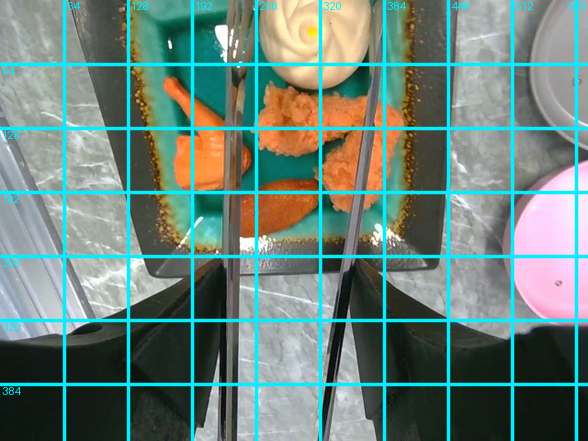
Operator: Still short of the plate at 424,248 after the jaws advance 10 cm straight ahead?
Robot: No.
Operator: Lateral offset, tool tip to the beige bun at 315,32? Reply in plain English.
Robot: Probably 1 cm right.
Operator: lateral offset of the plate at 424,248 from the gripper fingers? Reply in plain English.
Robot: 9 cm right, approximately.
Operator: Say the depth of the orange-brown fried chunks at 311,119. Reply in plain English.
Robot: About 20 cm from the camera.
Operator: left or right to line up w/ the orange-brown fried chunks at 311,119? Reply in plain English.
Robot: Confirmed: right.
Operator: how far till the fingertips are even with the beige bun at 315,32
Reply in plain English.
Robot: About 10 cm, forward only.
